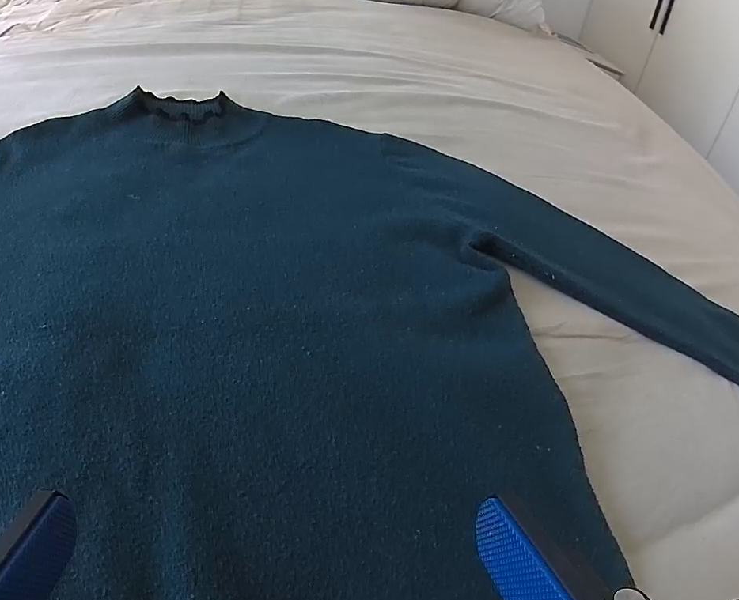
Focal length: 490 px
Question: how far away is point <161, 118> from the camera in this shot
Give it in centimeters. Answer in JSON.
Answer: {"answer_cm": 46.7}

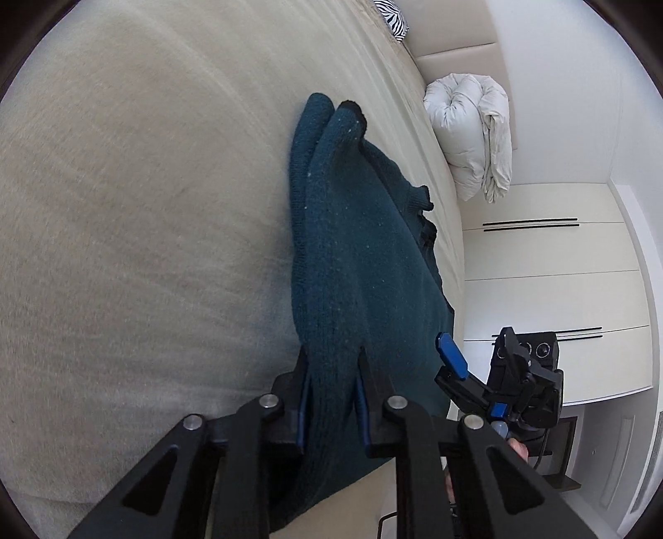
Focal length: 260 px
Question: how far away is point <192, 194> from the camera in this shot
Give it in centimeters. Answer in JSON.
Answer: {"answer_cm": 6.7}

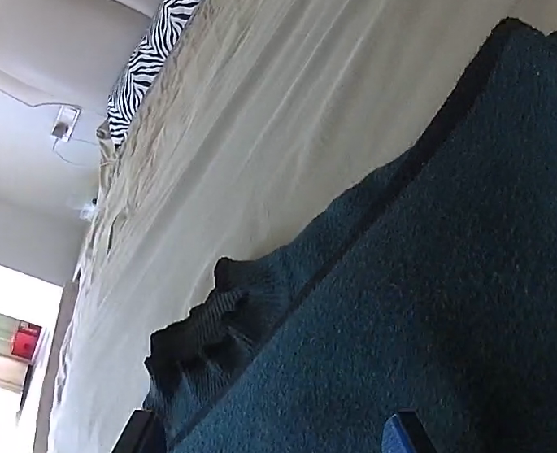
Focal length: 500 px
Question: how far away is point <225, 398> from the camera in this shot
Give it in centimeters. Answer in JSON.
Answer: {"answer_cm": 26.1}

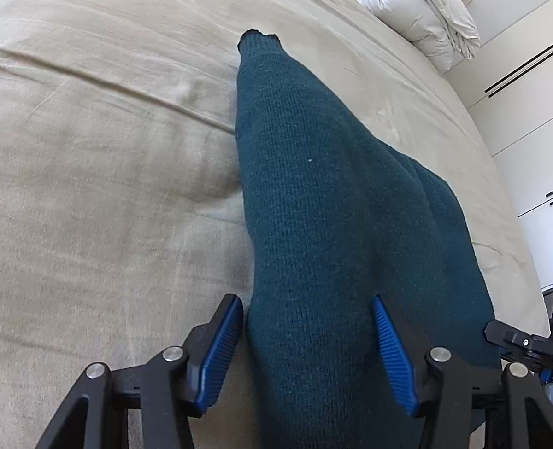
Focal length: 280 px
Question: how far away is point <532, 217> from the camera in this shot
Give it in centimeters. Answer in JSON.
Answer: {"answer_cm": 120.7}

